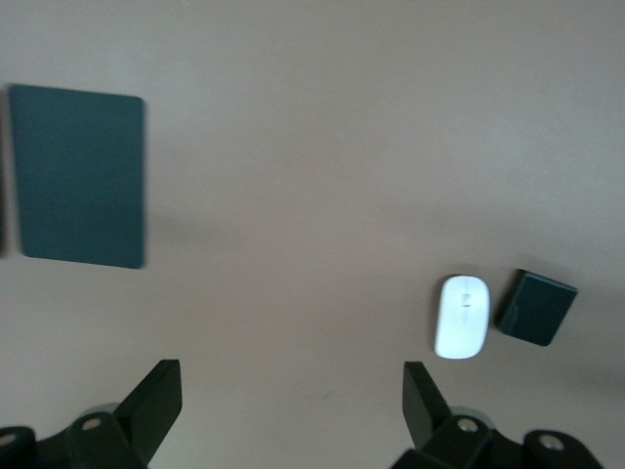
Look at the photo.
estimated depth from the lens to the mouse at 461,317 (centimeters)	45.9
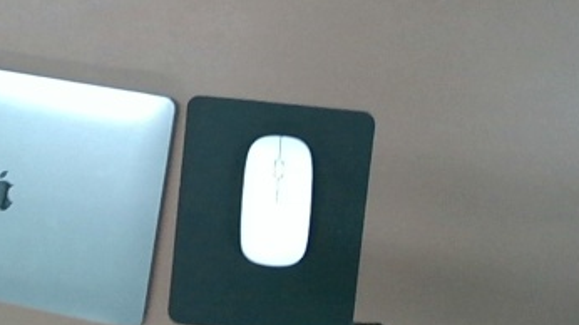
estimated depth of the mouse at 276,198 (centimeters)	55.2
